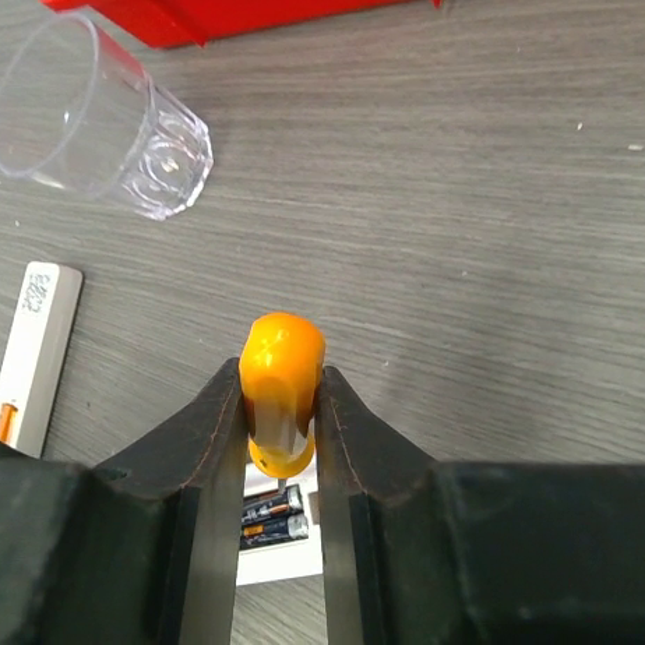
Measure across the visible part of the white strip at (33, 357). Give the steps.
True size ≈ 3.9 cm
Endpoints: (5, 351), (62, 364)
Size in pixels = √((62 - 5)² + (364 - 351)²) = 58 px
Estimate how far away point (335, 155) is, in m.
0.266
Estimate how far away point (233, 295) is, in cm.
28.4
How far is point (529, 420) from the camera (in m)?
0.197
